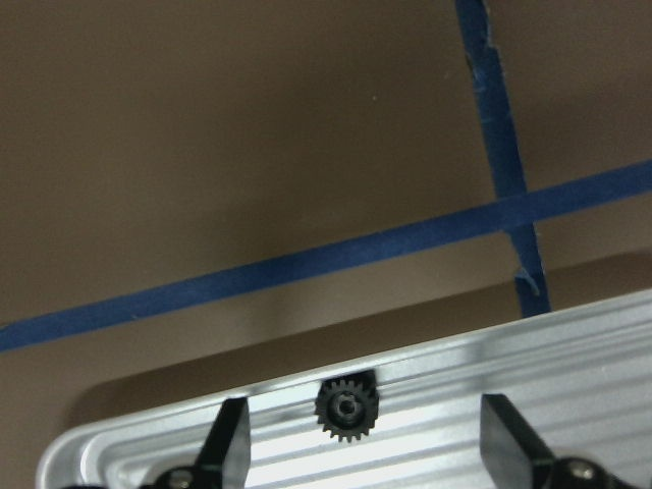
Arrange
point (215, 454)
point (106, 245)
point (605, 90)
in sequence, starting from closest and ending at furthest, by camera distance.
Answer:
1. point (215, 454)
2. point (605, 90)
3. point (106, 245)

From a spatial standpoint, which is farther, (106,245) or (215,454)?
(106,245)

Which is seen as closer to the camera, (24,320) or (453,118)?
(453,118)

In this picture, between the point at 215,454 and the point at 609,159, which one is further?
the point at 609,159

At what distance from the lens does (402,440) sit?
0.17 meters

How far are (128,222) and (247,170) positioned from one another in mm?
47

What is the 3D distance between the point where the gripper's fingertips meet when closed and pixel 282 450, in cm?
3.7

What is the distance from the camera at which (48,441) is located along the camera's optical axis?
18.4 centimetres

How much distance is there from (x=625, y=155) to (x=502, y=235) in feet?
0.15

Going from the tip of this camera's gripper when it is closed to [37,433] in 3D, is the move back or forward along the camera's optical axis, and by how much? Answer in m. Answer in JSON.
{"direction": "forward", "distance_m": 0.024}

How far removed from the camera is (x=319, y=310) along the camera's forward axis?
0.547ft

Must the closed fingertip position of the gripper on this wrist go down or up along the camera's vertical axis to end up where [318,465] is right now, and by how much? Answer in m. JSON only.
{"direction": "down", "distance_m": 0.023}

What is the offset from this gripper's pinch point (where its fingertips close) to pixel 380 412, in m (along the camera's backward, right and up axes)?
(-0.009, 0.007, -0.002)

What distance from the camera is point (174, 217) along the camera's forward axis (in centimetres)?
16.6

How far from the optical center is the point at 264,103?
0.516 ft

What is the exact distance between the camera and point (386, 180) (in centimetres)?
15.8

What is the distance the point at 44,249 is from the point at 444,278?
14.3 centimetres

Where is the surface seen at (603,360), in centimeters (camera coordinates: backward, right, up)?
(-15.9, 9.3, -3.9)

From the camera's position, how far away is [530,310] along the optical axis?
161mm

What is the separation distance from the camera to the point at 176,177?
164 millimetres

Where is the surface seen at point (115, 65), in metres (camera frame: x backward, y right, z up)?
(-0.159, -0.071, 0.060)

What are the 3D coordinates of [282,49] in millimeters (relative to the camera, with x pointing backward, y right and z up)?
(-154, -15, 63)

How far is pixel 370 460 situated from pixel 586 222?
0.11 meters

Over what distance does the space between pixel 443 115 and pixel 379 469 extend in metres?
0.13

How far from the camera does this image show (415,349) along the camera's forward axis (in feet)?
0.52

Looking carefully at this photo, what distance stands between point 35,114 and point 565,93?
0.582 ft

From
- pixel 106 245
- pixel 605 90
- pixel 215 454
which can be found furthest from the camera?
pixel 106 245
